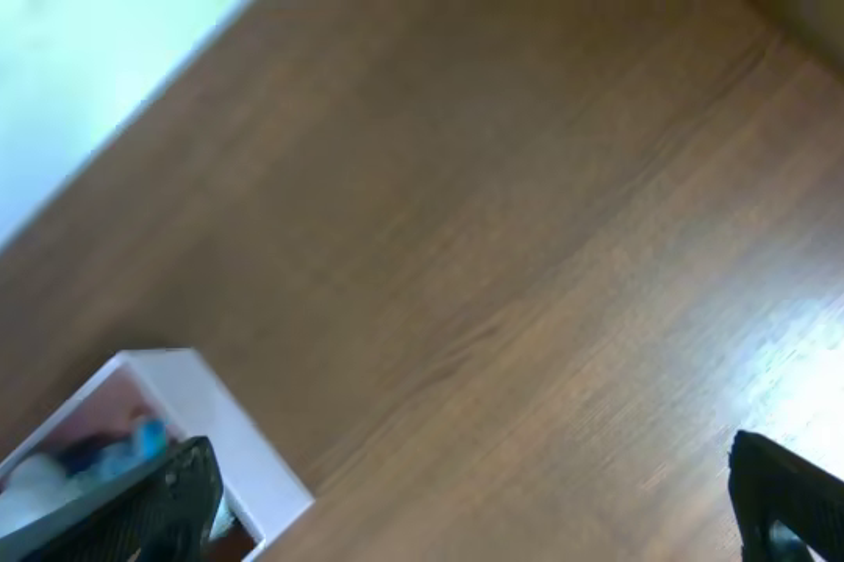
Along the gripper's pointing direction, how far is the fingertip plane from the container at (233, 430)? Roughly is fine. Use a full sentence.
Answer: The remaining forward travel before the fingers are even with the container at (233, 430) is 28 cm.
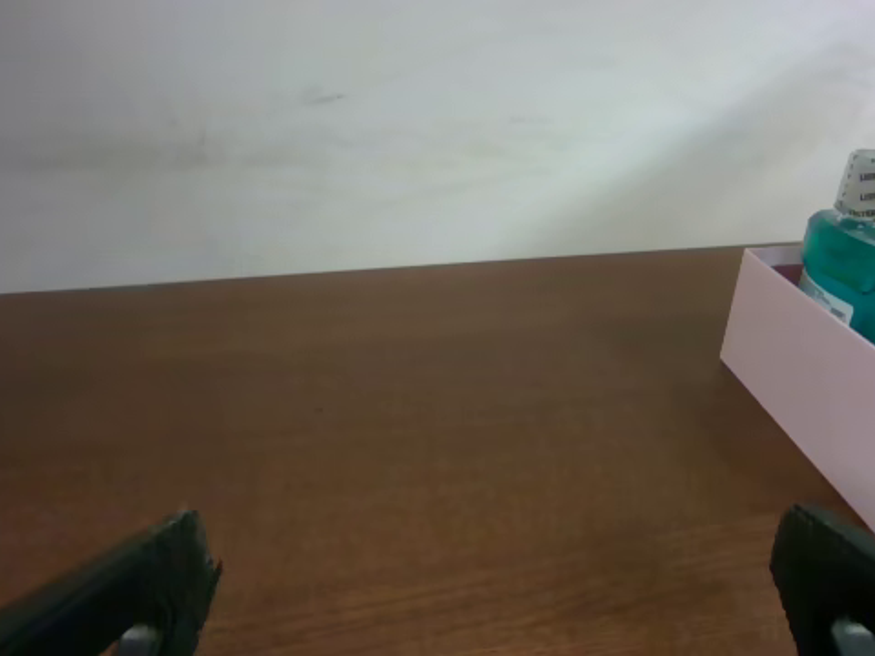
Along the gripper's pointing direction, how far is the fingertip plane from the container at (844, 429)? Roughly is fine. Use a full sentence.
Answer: The remaining forward travel before the fingers are even with the container at (844, 429) is 21 cm.
